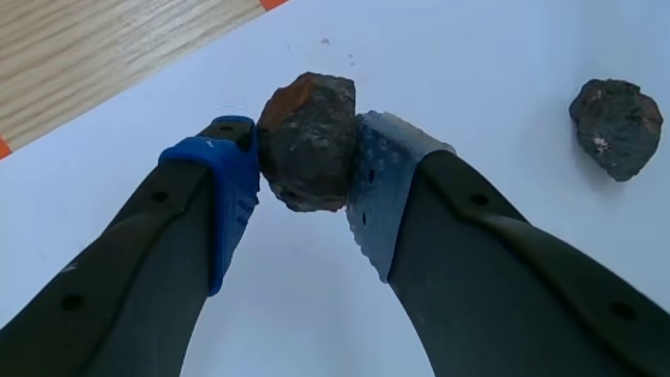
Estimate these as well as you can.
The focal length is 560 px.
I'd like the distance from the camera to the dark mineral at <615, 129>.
Roughly 153 mm.
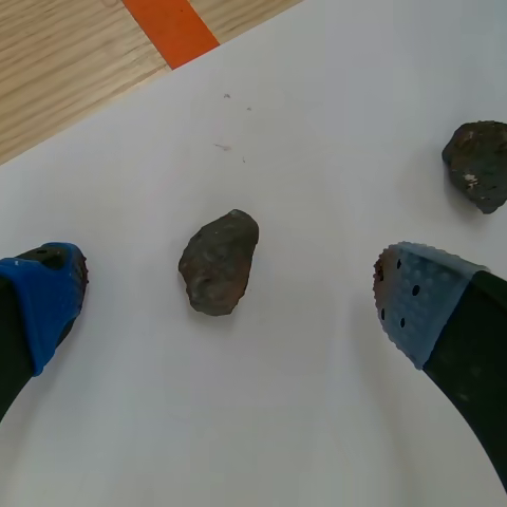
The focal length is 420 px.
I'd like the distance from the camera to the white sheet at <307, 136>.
Roughly 138 mm.
